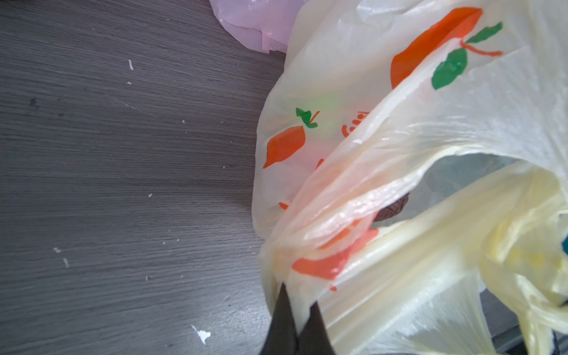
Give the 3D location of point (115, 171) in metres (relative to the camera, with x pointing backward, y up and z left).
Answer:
(-0.186, 0.005, 0.146)

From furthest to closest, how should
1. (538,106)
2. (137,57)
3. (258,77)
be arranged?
(258,77) > (137,57) > (538,106)

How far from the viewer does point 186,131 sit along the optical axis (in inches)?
8.38

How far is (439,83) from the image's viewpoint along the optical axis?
3.09 inches

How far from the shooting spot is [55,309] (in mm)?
161

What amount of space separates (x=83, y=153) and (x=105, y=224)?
0.194ft

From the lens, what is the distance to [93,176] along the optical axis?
0.591 ft

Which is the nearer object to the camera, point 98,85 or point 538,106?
point 538,106

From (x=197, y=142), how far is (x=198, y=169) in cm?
2.7

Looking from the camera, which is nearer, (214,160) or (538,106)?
(538,106)

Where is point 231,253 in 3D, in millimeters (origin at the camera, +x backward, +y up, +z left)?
(-212, -71, 52)

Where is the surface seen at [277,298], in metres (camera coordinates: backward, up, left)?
(-0.083, -0.044, 0.002)

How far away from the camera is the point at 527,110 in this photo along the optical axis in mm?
72

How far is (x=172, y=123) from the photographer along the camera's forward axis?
20.9 cm

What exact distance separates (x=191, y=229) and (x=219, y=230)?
0.082 ft

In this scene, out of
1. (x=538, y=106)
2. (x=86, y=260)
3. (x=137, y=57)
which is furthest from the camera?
(x=137, y=57)

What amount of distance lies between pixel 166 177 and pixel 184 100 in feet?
0.248

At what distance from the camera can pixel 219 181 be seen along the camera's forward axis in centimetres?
21.8

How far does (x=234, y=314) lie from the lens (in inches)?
8.05

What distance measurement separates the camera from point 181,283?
0.631 feet

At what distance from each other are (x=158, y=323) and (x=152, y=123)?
0.542 ft

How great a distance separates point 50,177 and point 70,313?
0.098m

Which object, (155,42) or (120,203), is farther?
(155,42)
